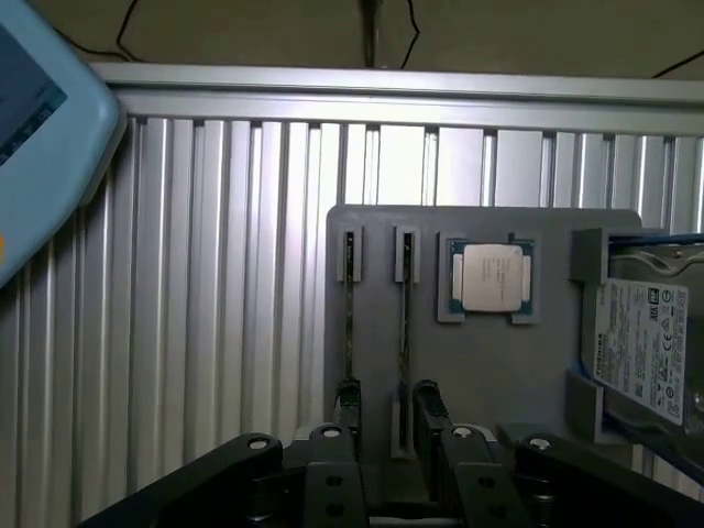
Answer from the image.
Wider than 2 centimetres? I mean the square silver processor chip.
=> Yes.
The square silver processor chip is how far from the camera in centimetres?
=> 27.1
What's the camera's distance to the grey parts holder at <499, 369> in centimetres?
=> 28.5
